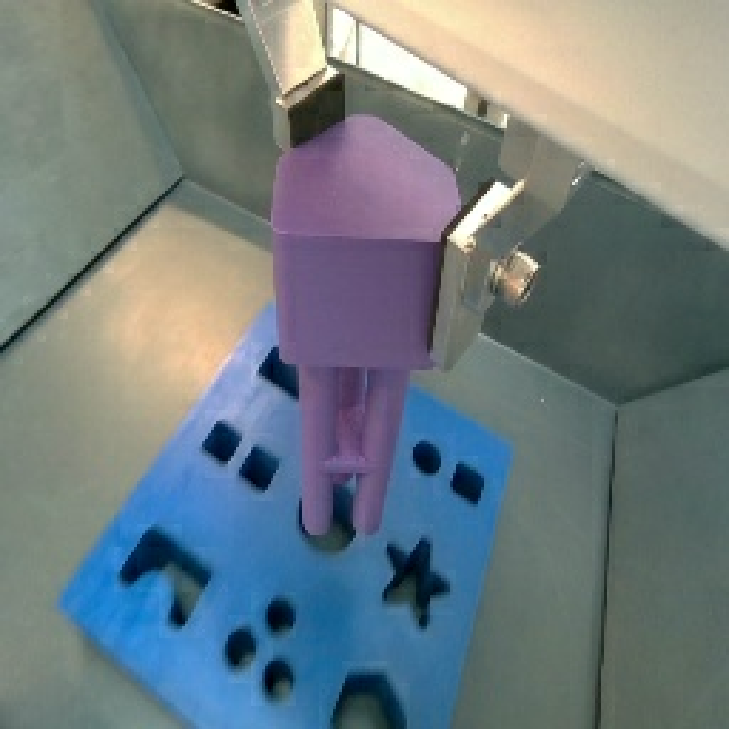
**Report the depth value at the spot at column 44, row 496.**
0.342 m

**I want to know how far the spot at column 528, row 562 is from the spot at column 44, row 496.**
0.385 m

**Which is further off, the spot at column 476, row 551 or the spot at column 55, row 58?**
the spot at column 55, row 58

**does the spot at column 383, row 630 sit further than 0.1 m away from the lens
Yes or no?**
yes

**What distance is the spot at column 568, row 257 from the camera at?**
0.410 m

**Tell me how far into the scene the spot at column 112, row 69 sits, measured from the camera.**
0.505 m

